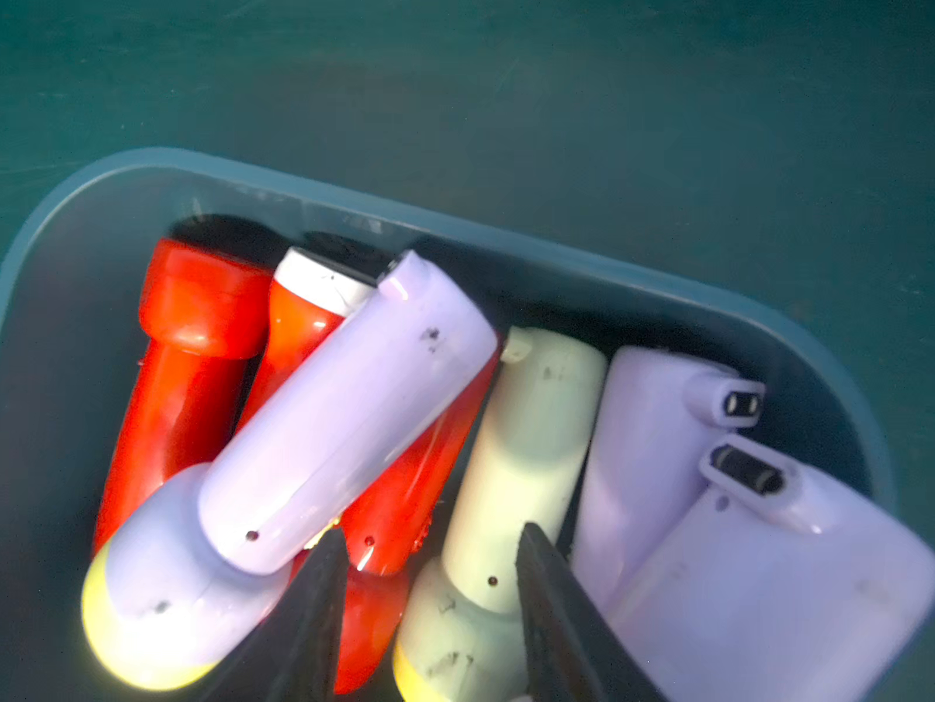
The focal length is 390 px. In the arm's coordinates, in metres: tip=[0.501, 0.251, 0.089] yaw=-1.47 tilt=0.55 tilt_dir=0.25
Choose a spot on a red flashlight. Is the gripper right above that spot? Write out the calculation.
Red flashlight: at (204, 298)
Spot straight below the gripper: (445, 495)
Error right in the image ≈ -0.080 m
Error up in the image ≈ 0.065 m
Image right, in the arm's axes = (cos(yaw), sin(yaw)) = (cos(-1.47), sin(-1.47)) = (0.101, -0.995)
Image up, in the arm's axes = (-sin(yaw), cos(yaw)) = (0.995, 0.101)
Move = error right · image right + error up · image up = -0.080 · (0.101, -0.995) + 0.065 · (0.995, 0.101) = (0.057, 0.086) m
New position = tip + move = (0.501, 0.251) + (0.057, 0.086) = (0.558, 0.337) m
Distance to move = √(0.057² + 0.086²) = 0.103 m
Lined up (within 0.02 m)? 0.103 ≥ 0.02, so no
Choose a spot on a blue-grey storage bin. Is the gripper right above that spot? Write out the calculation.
Blue-grey storage bin: at (52, 374)
Spot straight below the gripper: (445, 495)
Error right in the image ≈ -0.128 m
Error up in the image ≈ 0.041 m
Image right, in the arm's axes = (cos(yaw), sin(yaw)) = (cos(-1.47), sin(-1.47)) = (0.101, -0.995)
Image up, in the arm's axes = (-sin(yaw), cos(yaw)) = (0.995, 0.101)
Move = error right · image right + error up · image up = -0.128 · (0.101, -0.995) + 0.041 · (0.995, 0.101) = (0.028, 0.132) m
New position = tip + move = (0.501, 0.251) + (0.028, 0.132) = (0.529, 0.383) m
Distance to move = √(0.028² + 0.132²) = 0.135 m
Lined up (within 0.02 m)? 0.135 ≥ 0.02, so no
